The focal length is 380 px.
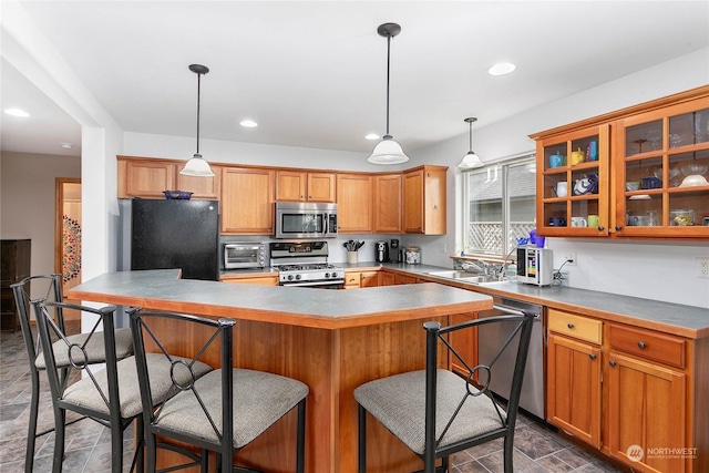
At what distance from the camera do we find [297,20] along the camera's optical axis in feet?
6.59

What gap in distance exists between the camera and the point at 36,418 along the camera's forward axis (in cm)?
189

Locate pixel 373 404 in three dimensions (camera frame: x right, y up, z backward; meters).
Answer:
(0.08, -0.66, -1.49)

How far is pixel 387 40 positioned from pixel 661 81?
1874mm

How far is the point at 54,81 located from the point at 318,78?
1.68m

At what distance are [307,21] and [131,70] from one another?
146 cm

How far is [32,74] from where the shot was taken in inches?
88.6

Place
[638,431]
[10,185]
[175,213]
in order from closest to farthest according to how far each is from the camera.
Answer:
[638,431] → [175,213] → [10,185]

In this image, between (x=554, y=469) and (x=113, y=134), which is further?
(x=113, y=134)

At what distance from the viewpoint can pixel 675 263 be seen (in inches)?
94.9

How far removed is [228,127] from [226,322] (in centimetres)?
336

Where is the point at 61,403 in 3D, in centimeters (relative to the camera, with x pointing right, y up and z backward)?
(-125, -71, -160)

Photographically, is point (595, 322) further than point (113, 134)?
No

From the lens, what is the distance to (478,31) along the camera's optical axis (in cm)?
212

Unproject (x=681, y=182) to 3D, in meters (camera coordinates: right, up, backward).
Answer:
(1.90, 0.32, -2.19)

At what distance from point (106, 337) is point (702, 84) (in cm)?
342

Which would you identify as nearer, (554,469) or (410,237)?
(554,469)

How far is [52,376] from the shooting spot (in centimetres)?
160

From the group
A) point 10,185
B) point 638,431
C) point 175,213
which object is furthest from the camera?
point 10,185

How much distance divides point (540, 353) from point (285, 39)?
2624 mm

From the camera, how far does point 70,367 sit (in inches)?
74.4

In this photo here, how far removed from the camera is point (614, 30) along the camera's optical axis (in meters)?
2.10

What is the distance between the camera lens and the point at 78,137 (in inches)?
168
